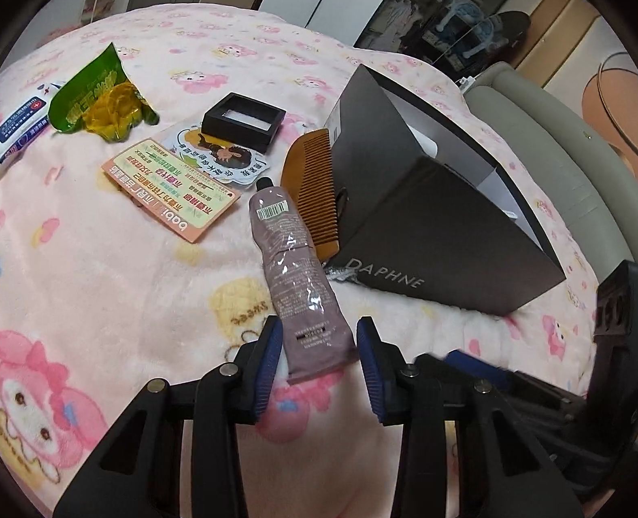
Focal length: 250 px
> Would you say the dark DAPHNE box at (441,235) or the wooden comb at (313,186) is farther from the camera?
The wooden comb, by depth.
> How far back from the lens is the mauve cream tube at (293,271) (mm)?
Depth: 147mm.
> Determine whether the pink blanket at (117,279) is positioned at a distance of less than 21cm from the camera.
Yes.
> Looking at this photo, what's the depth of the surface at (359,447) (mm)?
The camera is 115mm from the surface at (359,447).
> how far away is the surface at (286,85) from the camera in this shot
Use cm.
Roughly 30.8cm.
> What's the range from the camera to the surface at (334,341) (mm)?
About 133mm.
